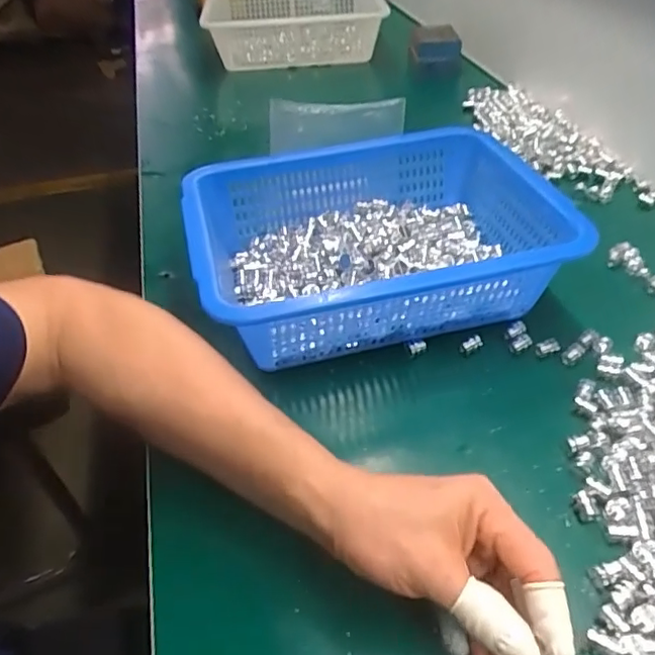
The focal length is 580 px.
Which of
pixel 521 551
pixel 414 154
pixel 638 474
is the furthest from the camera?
pixel 414 154

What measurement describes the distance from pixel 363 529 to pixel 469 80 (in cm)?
87.8

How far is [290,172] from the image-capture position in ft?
1.824

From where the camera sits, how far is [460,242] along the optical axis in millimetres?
552

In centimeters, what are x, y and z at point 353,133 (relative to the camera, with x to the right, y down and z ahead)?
(2.4, -18.2, 54.8)

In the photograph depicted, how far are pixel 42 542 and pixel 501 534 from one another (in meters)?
1.025

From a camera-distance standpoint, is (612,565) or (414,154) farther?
(414,154)

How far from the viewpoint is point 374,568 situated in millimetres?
290

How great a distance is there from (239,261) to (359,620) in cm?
32.4

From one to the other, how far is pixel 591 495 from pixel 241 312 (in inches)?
10.00

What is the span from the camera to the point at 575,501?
0.372 metres

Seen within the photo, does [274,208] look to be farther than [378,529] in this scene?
Yes

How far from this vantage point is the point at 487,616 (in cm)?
27.0

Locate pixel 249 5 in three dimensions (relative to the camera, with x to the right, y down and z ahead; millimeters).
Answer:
(-146, -602, 1086)

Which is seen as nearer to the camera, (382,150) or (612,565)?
(612,565)

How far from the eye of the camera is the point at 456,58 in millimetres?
971

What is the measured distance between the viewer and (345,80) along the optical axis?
0.979 m

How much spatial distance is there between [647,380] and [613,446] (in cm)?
7.5

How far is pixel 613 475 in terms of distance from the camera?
38.0 centimetres

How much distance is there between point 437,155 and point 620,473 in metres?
0.344

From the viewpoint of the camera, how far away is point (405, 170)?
0.578 meters

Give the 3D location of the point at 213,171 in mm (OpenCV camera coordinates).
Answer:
(-103, -142, 527)

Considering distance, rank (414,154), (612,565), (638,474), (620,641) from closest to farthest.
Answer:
(620,641) → (612,565) → (638,474) → (414,154)
